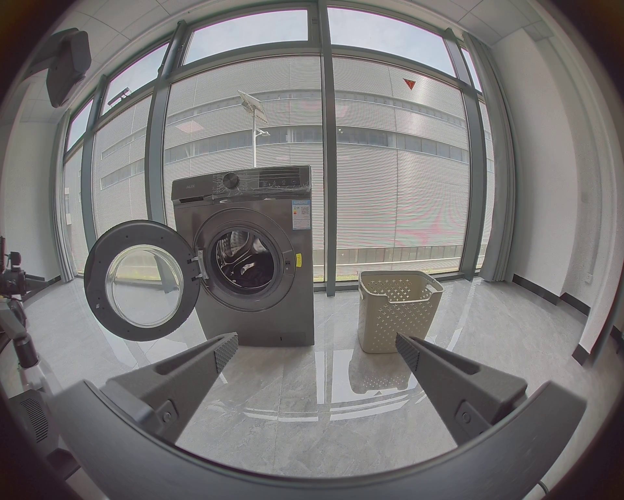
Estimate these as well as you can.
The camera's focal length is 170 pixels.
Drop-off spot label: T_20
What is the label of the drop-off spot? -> The drop-off spot is labelled T_20.
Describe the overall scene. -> A dark front-loading washing machine stands with its round door swung open in front of tall windows, with a perforated laundry basket beside it on a shiny tiled floor. A large building with a ribbed facade is visible outside. Two dark gripper jaws reach in from the bottom of the view.
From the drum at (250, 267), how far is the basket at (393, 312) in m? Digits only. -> 0.65
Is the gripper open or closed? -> It is open.
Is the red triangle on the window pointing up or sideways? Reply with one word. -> Down
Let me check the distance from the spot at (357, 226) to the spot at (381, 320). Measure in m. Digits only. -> 0.77
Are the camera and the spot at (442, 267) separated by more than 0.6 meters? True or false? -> true
